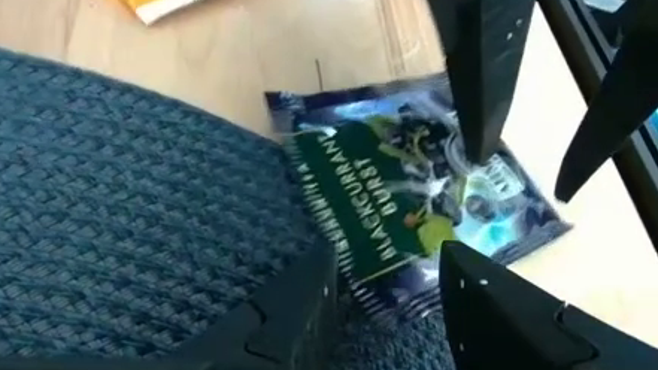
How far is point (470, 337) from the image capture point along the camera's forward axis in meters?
0.085

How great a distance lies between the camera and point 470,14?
4.70 inches

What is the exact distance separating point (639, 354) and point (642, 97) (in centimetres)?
8.6

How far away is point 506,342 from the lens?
7.1 centimetres

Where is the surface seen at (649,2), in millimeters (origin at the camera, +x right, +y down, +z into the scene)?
(69, -39, 102)

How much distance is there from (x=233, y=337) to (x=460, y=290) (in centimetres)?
4.4

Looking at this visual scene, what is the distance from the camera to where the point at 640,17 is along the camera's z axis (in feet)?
0.346

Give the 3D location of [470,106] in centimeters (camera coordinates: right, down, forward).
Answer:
(4.1, -2.3, 14.0)

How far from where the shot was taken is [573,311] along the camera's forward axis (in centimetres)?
7.1

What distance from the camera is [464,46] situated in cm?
12.7

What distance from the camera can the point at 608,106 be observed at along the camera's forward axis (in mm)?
126

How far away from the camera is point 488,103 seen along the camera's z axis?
139 mm

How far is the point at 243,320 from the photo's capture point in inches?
2.72

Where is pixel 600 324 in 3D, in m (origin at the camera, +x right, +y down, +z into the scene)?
(0.038, 0.019, 0.066)

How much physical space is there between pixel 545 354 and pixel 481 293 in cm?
1.9
